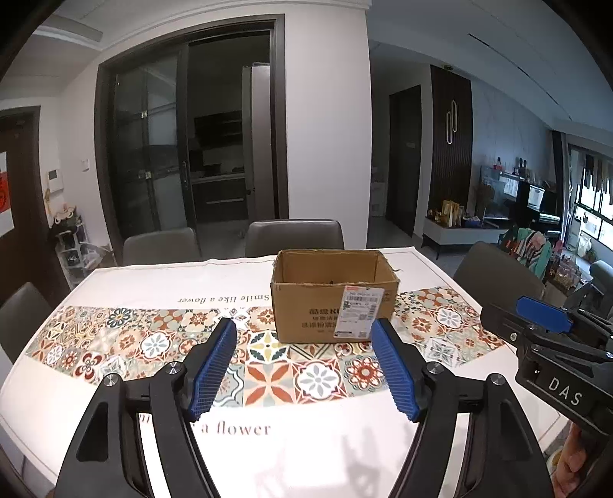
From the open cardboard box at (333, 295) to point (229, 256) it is 86.9 inches.
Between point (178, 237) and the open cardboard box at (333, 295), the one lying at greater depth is point (178, 237).
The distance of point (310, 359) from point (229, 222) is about 131.6 inches.
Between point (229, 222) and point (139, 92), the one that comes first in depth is point (139, 92).
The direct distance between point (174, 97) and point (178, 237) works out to 49.2 inches.
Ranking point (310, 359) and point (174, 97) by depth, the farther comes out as point (174, 97).
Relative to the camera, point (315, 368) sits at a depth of 16.3 inches.
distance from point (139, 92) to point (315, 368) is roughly 83.1 inches
